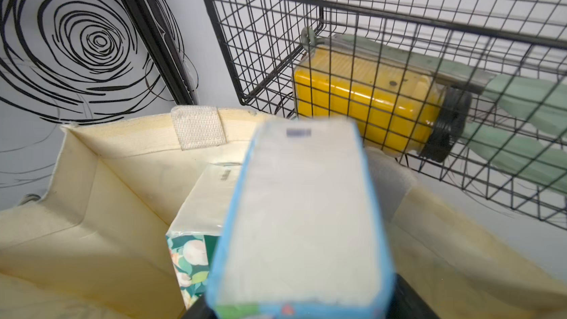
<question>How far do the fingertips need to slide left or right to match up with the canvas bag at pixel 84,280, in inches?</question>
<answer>For the fingers to line up with the canvas bag at pixel 84,280, the hand should shift 7.3 inches to the left.</answer>
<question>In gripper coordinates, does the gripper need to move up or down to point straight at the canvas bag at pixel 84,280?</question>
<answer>For pointing at the canvas bag at pixel 84,280, the required vertical shift in the tool frame is down.</answer>
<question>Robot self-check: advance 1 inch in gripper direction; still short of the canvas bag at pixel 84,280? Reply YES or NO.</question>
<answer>YES.</answer>
